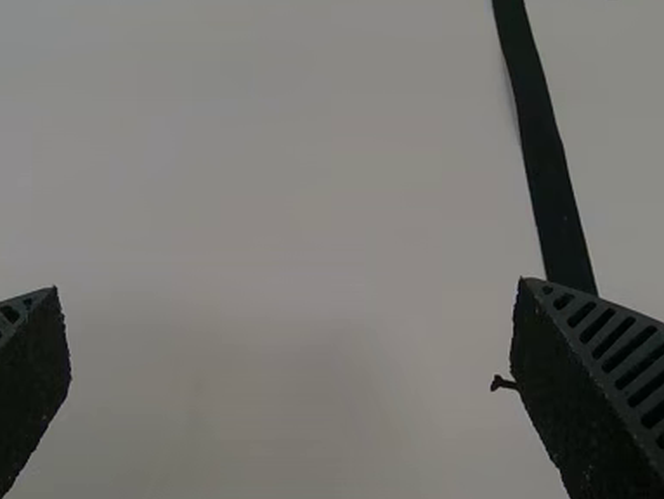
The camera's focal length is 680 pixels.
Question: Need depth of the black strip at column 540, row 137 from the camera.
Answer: ~41.6 cm

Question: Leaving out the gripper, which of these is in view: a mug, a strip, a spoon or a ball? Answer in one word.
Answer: Strip

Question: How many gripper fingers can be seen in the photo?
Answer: There are two gripper fingers in view.

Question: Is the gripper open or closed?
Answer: It is open

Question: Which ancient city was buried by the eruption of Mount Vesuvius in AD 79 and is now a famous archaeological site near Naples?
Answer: Pompeii was buried by the eruption of Mount Vesuvius in AD 79.

